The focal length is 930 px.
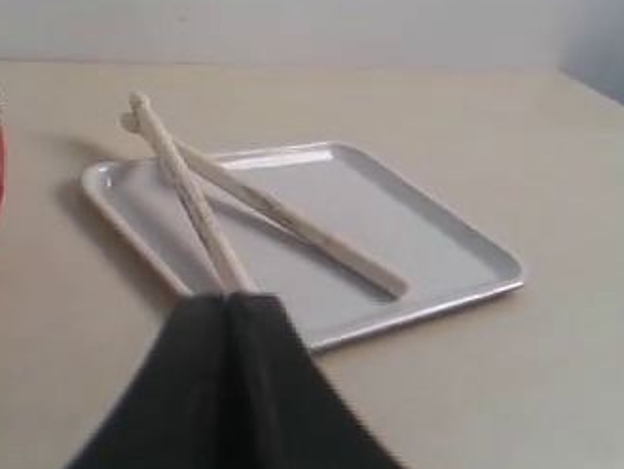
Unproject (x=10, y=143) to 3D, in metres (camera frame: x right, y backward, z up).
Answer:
(-0.200, -0.603, 0.059)

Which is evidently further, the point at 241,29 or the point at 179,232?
the point at 241,29

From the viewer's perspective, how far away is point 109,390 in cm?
43.4

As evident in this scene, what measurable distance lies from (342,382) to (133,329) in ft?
0.359

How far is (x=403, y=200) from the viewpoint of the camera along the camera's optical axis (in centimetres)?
69.8

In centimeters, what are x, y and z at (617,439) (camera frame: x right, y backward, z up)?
(15.7, -52.8, -10.4)

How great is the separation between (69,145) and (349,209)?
0.200 m

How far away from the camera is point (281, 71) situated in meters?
0.870

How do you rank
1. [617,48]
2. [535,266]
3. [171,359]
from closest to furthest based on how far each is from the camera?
[171,359], [535,266], [617,48]

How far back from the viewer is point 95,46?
0.754 metres

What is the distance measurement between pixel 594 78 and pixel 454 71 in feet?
0.840

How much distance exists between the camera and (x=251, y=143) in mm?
710

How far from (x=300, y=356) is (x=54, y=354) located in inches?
14.36

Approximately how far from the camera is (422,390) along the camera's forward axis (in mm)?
509

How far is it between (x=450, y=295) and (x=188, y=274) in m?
0.165

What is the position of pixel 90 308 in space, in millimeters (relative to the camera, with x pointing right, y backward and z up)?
(-114, -480, -38)

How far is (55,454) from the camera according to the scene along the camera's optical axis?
39.3 centimetres

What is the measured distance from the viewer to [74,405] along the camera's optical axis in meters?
0.419

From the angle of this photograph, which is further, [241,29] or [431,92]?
[431,92]

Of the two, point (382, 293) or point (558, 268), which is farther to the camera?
point (558, 268)

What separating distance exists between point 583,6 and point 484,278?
58.0cm

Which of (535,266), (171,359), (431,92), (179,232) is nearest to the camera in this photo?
(171,359)

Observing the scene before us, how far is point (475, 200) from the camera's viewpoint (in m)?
0.740
